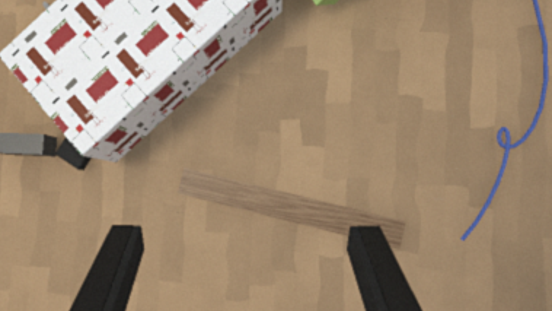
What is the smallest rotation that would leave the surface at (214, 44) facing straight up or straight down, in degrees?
89°
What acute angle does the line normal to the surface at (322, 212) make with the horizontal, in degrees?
90°
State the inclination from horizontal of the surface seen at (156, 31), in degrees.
0°
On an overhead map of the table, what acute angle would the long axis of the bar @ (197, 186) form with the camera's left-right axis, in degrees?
13°
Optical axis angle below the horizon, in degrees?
85°
